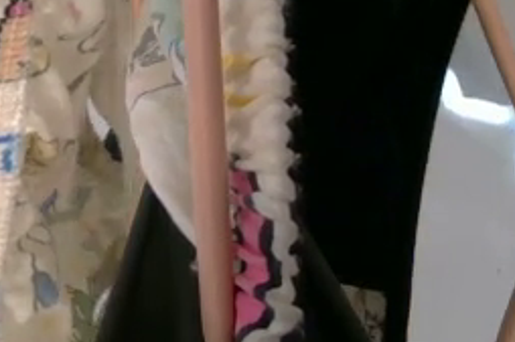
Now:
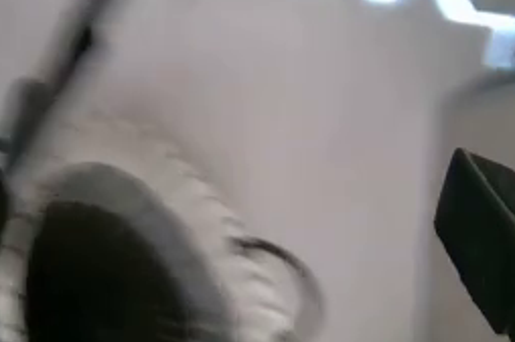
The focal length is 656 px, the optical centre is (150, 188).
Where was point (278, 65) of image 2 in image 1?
[479, 275]
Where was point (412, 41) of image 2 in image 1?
out of view
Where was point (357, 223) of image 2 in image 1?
out of view
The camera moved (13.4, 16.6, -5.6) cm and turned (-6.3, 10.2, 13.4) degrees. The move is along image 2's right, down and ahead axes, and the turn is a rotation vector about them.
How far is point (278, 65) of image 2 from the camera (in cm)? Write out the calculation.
In image 1: (479, 275)
Lens distortion: small
Without the rotation = (479, 275) rotated by (6.3, -10.2, -13.4) degrees = (346, 140)
Shift in y = 140 - 65 = 75 px
Pixels from centre = 140 - 188 = -48 px
Depth = (focal length * move down - pixels from centre * move ahead) / shift = (656 * 16.6 - (-48) * (-5.6)) / 75 = (10889.6 - 268.8) / 75 = 10620.8 / 75 = 141.6 cm
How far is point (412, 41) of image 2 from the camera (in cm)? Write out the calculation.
In image 1: out of view, so can't triangulate
Depth by eye ≈ 155.0 cm
